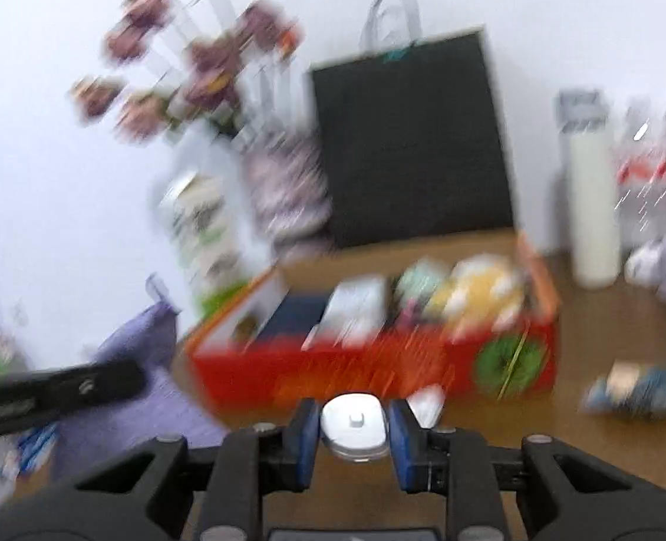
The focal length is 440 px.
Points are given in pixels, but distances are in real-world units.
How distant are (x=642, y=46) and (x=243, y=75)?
0.57m

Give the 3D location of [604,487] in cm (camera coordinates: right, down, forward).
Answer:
(5.3, 4.2, 6.6)

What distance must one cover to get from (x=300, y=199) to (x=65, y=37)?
78.5 cm

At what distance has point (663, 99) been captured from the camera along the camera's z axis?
1.498 ft

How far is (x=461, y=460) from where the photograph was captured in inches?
3.10

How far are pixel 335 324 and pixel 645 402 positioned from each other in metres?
0.31

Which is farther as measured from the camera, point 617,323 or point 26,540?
point 617,323

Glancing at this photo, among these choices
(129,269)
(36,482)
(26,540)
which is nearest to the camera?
(26,540)

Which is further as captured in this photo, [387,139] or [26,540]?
[387,139]

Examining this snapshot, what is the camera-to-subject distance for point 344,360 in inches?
13.41

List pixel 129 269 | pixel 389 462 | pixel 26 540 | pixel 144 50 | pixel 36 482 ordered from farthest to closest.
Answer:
pixel 129 269 > pixel 144 50 > pixel 36 482 > pixel 389 462 > pixel 26 540

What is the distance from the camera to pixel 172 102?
0.57 meters

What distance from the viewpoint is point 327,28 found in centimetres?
60.7

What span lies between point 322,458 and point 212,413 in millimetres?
146

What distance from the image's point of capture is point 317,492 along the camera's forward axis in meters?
0.28

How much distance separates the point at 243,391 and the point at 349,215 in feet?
0.99

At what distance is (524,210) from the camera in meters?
0.61

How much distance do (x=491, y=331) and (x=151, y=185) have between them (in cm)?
77.4

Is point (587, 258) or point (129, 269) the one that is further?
point (129, 269)

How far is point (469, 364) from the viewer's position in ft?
1.03

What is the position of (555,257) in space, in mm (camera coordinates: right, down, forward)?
(315, -22, 568)

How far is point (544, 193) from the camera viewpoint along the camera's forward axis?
58.5 cm

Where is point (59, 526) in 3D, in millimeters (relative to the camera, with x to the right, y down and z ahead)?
(-43, 38, 49)
